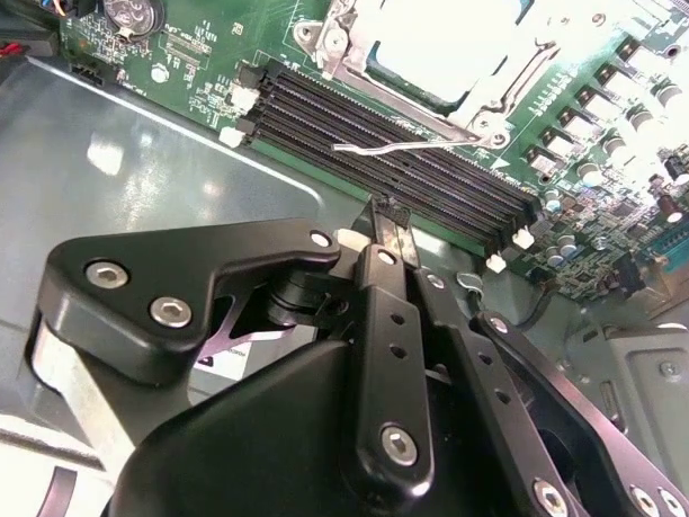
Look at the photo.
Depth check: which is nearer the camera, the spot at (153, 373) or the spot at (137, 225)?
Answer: spot at (153, 373)
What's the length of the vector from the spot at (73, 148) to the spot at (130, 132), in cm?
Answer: 2.5
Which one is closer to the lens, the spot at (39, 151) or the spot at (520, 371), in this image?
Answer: spot at (520, 371)
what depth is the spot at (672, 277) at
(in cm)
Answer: 21.9
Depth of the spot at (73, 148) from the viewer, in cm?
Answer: 17.8
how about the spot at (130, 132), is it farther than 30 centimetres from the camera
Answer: No
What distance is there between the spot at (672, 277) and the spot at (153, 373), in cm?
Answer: 24.5
